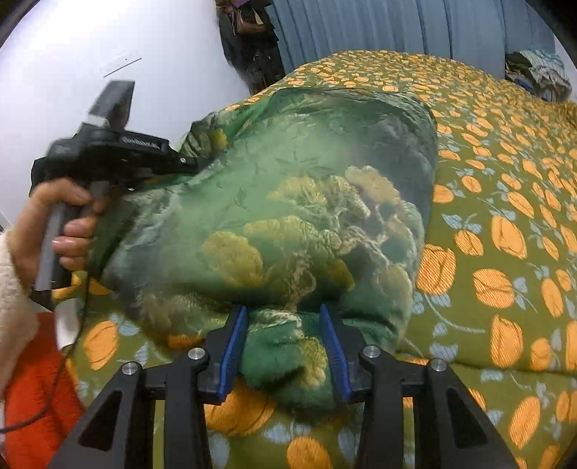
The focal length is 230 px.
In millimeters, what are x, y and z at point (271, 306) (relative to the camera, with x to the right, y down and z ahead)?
(-8, 35, 109)

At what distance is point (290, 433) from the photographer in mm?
104

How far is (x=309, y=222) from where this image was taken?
113mm

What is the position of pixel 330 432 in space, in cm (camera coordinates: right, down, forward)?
(2.7, 12.0, 10.0)

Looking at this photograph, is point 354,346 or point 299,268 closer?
point 354,346

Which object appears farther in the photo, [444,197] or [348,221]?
[444,197]

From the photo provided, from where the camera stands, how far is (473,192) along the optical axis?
215mm

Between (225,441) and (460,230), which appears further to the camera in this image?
(460,230)

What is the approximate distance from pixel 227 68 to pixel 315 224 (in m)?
2.361

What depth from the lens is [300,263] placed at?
4.23 inches

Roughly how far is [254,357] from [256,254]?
0.158 feet

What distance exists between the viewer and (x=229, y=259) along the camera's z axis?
0.358 ft

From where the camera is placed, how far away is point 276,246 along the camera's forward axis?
10.9 cm

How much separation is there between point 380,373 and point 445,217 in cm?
20.3

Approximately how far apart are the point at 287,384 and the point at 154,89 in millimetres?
1940

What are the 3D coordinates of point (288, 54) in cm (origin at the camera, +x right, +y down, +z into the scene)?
(1.8, -190.5, 187.6)

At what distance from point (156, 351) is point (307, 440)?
150 millimetres

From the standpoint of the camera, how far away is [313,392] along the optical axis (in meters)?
0.080

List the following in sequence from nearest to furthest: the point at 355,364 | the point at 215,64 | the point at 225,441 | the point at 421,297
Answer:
1. the point at 355,364
2. the point at 225,441
3. the point at 421,297
4. the point at 215,64

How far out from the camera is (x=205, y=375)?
0.210ft

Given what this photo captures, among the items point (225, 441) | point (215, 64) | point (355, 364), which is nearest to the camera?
point (355, 364)

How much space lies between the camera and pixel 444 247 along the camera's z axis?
0.176 meters

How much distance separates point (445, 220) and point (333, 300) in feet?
0.564
